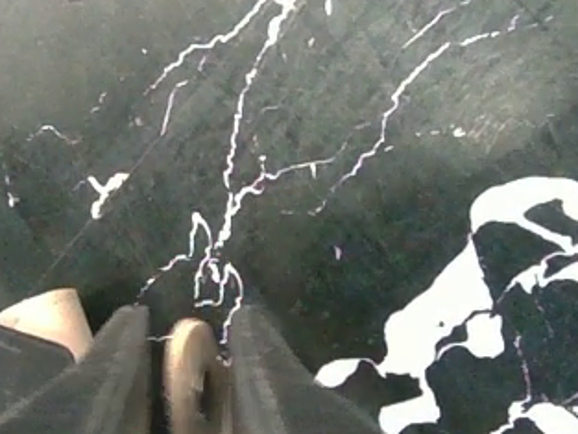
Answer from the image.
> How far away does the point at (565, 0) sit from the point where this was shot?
12.7 cm
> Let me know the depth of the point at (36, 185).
20.1 cm
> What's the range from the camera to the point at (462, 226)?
14.4 cm
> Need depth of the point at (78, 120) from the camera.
18.8 cm
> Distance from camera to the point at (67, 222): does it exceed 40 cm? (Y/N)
N
